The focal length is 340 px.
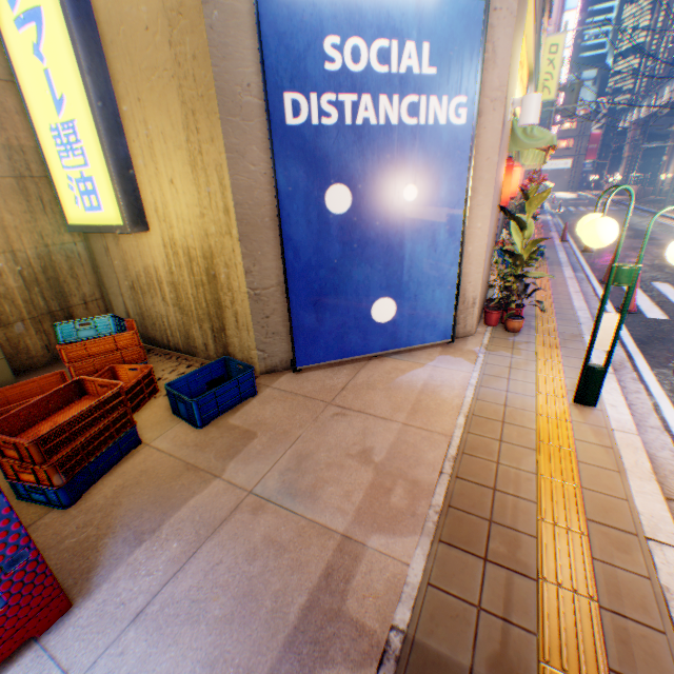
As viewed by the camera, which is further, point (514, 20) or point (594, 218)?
point (514, 20)

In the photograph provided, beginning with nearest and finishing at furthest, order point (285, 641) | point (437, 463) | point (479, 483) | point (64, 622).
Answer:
point (285, 641) → point (64, 622) → point (479, 483) → point (437, 463)

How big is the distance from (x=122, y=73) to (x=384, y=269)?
407 centimetres

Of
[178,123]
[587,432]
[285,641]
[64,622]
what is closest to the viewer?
[285,641]

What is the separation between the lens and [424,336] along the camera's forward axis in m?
5.43

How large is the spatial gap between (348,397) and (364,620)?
2.49m

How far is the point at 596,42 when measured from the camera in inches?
2862

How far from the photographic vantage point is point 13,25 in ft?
14.0

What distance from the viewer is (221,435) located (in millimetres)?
3844

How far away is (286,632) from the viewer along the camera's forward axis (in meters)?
2.11

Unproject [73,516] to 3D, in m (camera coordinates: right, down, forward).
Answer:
(-2.31, 1.57, 2.95)

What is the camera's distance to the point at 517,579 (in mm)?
2320

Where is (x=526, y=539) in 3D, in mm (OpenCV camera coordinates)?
(1444, 1549, 2574)

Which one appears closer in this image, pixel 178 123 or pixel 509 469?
pixel 509 469

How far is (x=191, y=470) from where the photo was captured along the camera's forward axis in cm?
338

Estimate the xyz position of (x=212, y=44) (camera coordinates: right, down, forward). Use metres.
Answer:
(-1.29, -3.02, 3.49)

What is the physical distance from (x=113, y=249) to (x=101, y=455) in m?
3.77

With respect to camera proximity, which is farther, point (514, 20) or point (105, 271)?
point (105, 271)

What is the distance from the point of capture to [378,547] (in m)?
2.58

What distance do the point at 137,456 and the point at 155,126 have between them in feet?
13.0

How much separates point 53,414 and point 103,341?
1498mm

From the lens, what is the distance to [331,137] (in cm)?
394

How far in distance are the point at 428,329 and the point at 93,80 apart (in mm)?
5481
